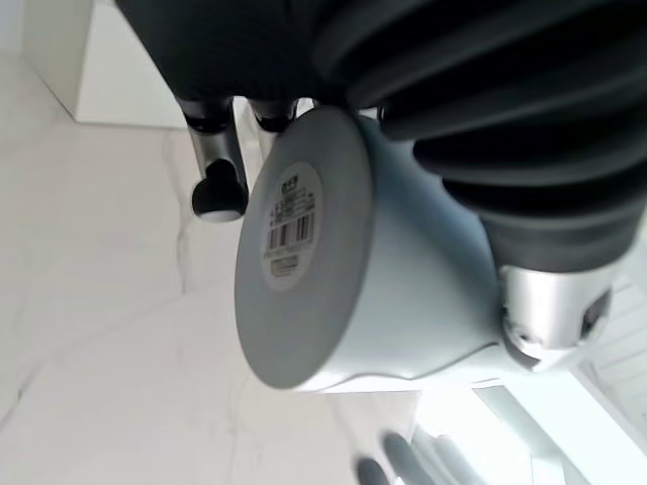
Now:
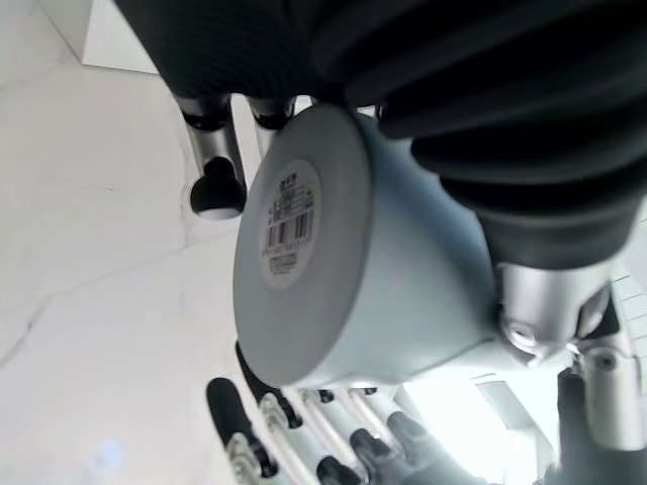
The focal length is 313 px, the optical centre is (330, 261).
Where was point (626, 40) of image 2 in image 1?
on the gripper
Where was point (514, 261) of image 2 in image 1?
on the gripper
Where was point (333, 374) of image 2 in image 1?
moved
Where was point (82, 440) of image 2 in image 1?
out of view
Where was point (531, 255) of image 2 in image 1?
on the gripper
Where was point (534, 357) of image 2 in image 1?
on the gripper
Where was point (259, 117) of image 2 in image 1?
on the gripper
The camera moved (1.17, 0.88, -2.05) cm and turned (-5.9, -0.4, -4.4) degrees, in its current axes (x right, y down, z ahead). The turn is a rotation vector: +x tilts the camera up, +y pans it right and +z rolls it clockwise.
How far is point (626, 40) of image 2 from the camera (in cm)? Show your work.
Same point in image 1: it moves with the camera, so can't triangulate
Estimated depth ≈ 3.6 cm
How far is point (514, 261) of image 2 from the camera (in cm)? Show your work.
Same point in image 1: it moves with the camera, so can't triangulate
Estimated depth ≈ 6.5 cm
